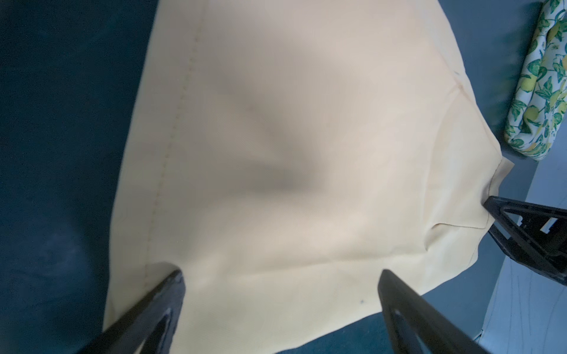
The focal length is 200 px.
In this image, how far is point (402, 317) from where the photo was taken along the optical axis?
81 mm

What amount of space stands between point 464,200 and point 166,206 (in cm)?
31.6

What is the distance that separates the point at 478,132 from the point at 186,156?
308 mm

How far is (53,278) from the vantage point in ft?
0.253

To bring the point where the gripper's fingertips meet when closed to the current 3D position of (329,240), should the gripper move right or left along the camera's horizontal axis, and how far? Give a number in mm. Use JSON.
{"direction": "right", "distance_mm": 36}

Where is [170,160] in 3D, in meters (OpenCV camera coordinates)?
(-0.049, -0.004, 0.089)

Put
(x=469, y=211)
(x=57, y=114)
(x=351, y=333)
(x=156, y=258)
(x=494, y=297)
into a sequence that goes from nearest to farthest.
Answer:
(x=57, y=114), (x=156, y=258), (x=351, y=333), (x=469, y=211), (x=494, y=297)

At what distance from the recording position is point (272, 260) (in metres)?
0.125

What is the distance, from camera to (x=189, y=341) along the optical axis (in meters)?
0.107

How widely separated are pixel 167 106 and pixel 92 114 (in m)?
0.025

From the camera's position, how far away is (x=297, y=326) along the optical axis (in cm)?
14.9

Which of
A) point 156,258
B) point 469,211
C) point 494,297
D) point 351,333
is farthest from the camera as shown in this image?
point 494,297

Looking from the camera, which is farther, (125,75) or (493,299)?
(493,299)

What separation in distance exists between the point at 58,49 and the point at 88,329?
0.344 feet

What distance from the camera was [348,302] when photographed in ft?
0.561

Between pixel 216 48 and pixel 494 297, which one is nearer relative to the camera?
pixel 216 48

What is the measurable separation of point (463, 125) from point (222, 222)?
25.1 cm

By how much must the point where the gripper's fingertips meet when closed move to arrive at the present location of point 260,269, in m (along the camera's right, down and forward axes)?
(-0.011, 0.006, 0.028)

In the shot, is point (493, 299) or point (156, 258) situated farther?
point (493, 299)

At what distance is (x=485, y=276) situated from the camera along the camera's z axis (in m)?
0.423

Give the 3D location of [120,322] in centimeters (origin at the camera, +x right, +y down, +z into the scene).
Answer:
(-5.2, 4.7, 6.5)

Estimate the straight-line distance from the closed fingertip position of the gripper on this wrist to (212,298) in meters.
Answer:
0.043

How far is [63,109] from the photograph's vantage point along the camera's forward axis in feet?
0.227

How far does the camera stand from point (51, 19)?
0.209 feet

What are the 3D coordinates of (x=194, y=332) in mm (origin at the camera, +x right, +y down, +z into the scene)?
(-46, 82, 108)

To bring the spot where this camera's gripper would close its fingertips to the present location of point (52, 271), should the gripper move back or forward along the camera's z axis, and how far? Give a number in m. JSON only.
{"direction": "back", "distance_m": 0.017}

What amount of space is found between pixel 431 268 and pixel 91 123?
1.071 feet
